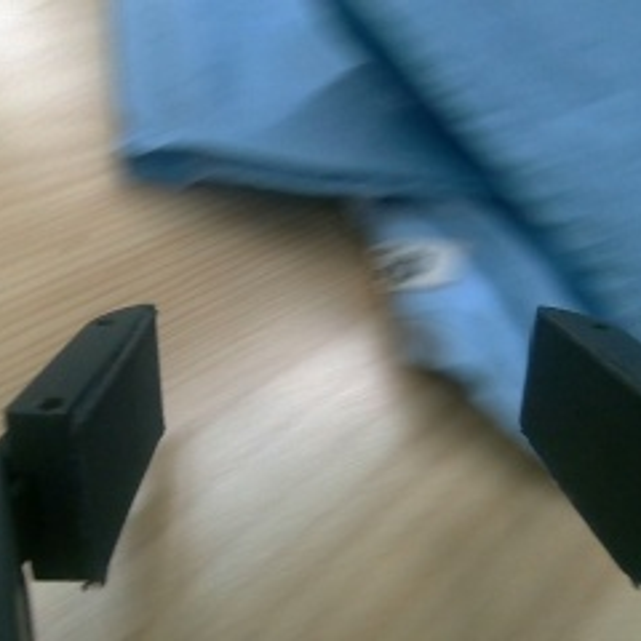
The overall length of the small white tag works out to 2.2 cm.
